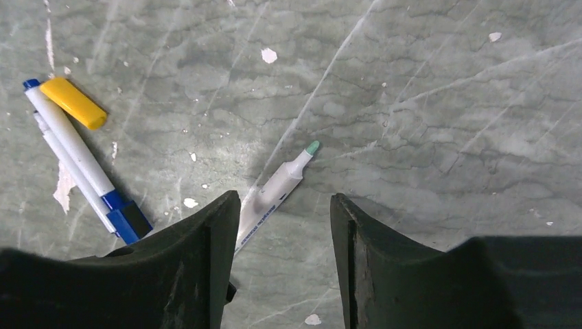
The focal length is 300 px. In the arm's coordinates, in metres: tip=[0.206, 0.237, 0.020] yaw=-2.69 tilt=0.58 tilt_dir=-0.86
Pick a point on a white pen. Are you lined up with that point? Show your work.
White pen: pixel (278, 188)
Spot straight below the gripper: (289, 192)
Gap right in the image ≈ -0.005 m
Gap up in the image ≈ 0.003 m
Image right, in the arm's axes = (cos(yaw), sin(yaw)) = (cos(-2.69), sin(-2.69)) = (-0.900, -0.436)
Image up, in the arm's axes = (-sin(yaw), cos(yaw)) = (0.436, -0.900)
Move = gap right × image right + gap up × image up = -0.005 × (-0.900, -0.436) + 0.003 × (0.436, -0.900) = (0.006, -0.001) m
Target = tip + move = (0.206, 0.237) + (0.006, -0.001) = (0.212, 0.236) m
Distance to move = √(0.006² + (-0.001)²) = 0.006 m
Lined up (within 0.02 m)? 0.006 < 0.02, so yes
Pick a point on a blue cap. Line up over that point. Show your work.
Blue cap: pixel (123, 213)
Spot straight below the gripper: (289, 192)
Gap right in the image ≈ -0.094 m
Gap up in the image ≈ -0.015 m
Image right, in the arm's axes = (cos(yaw), sin(yaw)) = (cos(-2.69), sin(-2.69)) = (-0.900, -0.436)
Image up, in the arm's axes = (-sin(yaw), cos(yaw)) = (0.436, -0.900)
Move = gap right × image right + gap up × image up = -0.094 × (-0.900, -0.436) + (-0.015) × (0.436, -0.900) = (0.078, 0.054) m
Target = tip + move = (0.206, 0.237) + (0.078, 0.054) = (0.284, 0.291) m
Distance to move = √(0.078² + 0.054²) = 0.095 m
Lined up to begin with (within 0.02 m)? 0.095 ≥ 0.02, so no
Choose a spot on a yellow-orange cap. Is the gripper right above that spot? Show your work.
Yellow-orange cap: pixel (73, 103)
Spot straight below the gripper: (289, 192)
Gap right in the image ≈ -0.113 m
Gap up in the image ≈ 0.047 m
Image right, in the arm's axes = (cos(yaw), sin(yaw)) = (cos(-2.69), sin(-2.69)) = (-0.900, -0.436)
Image up, in the arm's axes = (-sin(yaw), cos(yaw)) = (0.436, -0.900)
Move = gap right × image right + gap up × image up = -0.113 × (-0.900, -0.436) + 0.047 × (0.436, -0.900) = (0.122, 0.007) m
Target = tip + move = (0.206, 0.237) + (0.122, 0.007) = (0.328, 0.244) m
Distance to move = √(0.122² + 0.007²) = 0.122 m
Lined up (within 0.02 m)? 0.122 ≥ 0.02, so no
